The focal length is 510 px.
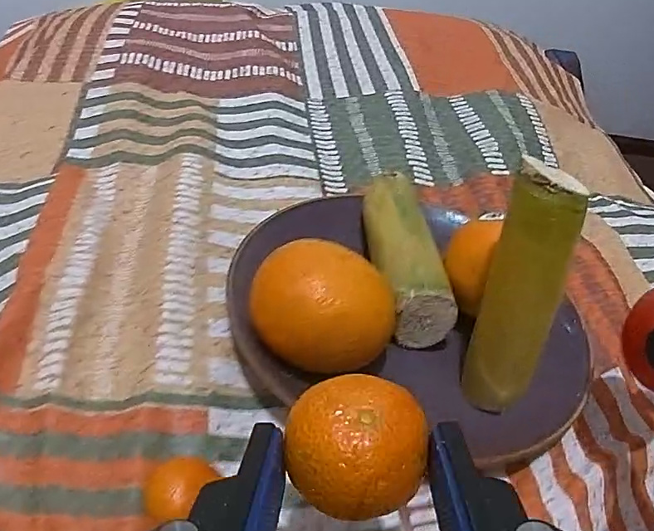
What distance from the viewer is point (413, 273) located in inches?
9.52

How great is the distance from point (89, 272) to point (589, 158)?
17.51 inches

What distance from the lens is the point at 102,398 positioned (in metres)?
0.209

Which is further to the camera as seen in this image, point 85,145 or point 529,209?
point 85,145

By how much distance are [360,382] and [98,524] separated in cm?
13.2

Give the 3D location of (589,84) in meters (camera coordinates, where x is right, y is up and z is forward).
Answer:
(0.903, 0.656, 1.543)

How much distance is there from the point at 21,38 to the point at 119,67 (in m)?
0.204

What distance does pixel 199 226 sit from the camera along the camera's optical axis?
0.969ft

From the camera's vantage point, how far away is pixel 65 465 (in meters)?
0.182

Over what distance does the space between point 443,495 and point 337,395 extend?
0.035 meters

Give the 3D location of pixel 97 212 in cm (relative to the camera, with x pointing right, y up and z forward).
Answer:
(-14.4, 3.5, 29.7)

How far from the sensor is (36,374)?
20.7 centimetres

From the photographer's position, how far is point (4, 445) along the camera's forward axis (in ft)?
0.596

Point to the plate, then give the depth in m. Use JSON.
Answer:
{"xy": [534, 428], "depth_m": 0.208}

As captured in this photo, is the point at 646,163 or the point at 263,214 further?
the point at 646,163

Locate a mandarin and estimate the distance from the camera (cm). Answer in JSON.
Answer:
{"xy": [355, 443], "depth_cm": 10.7}

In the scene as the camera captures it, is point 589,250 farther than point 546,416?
Yes

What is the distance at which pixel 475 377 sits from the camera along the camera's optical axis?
0.221 meters

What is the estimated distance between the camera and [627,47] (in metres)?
1.452
